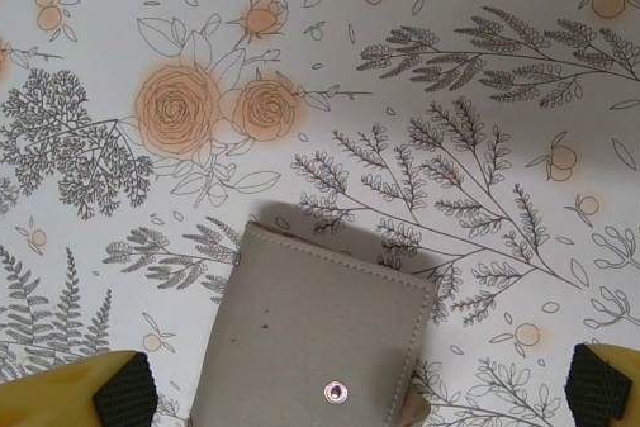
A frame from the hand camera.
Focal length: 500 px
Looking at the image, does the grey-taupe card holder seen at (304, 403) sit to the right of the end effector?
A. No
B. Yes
A
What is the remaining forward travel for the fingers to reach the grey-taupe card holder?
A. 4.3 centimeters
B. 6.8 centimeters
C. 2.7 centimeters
B
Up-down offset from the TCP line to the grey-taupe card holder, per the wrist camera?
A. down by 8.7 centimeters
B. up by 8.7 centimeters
A
